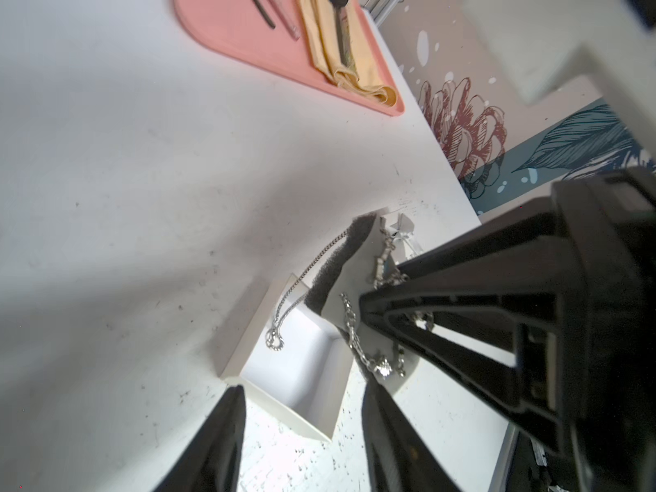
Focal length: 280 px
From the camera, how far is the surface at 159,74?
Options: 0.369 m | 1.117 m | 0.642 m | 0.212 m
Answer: 0.212 m
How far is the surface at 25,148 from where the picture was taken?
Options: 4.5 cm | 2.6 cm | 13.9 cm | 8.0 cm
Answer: 13.9 cm
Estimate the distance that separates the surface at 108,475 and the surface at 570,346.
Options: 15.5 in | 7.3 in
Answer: 7.3 in
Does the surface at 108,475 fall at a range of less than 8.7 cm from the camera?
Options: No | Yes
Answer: No
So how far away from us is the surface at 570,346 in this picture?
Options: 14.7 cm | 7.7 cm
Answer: 7.7 cm
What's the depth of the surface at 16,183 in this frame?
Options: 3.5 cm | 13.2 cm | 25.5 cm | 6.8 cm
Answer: 13.2 cm
